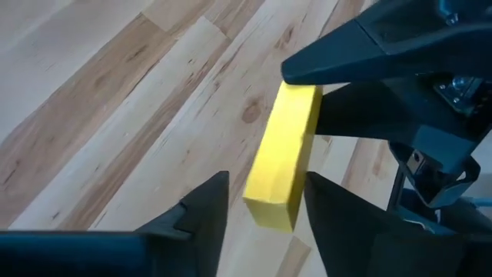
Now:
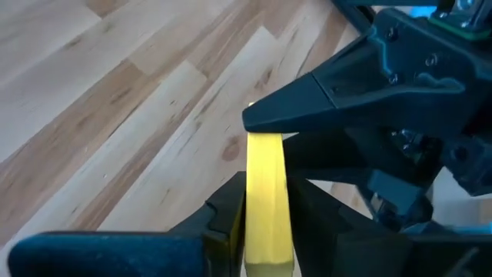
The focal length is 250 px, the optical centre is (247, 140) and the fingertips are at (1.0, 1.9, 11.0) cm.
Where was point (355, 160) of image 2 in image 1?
[399, 116]
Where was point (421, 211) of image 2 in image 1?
[465, 171]
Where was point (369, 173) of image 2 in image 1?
[414, 129]
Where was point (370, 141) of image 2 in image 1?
[414, 96]
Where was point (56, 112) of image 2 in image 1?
[73, 70]
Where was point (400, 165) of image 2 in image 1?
[450, 120]
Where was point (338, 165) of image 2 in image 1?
[380, 122]
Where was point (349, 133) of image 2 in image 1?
[390, 87]
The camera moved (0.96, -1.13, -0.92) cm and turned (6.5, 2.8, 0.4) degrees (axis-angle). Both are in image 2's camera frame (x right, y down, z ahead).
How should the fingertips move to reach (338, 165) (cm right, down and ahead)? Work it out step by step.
In image 1: (380, 122)
Lens distortion: small
Corrected for the turn = (380, 122) rotated by (-6.5, -2.8, -0.4) degrees = (364, 150)
Disparity in x = 364 - 338 = 26 px
Pixels from centre = 364 - 247 = 117 px
Depth = (focal length * move right - pixels from centre * move ahead) / disparity = (250 * 0.96 - 117 * (-0.92)) / 26 = (240 - (-107.64)) / 26 = 347.64 / 26 = 13.4 cm
Right of the camera = (x - centre x) * depth / focal length = (338 - 247) * 13.4 / 250 = 4.9 cm
Down from the camera = (y - centre y) * depth / focal length = (165 - 140) * 13.4 / 250 = 1.3 cm
Offset = (right, down, depth) - fingertips = (4.9, 1.3, 13.4) - (1.0, 1.9, 11.0) = (3.9, -0.6, 2.4) cm
Between the fingers? no
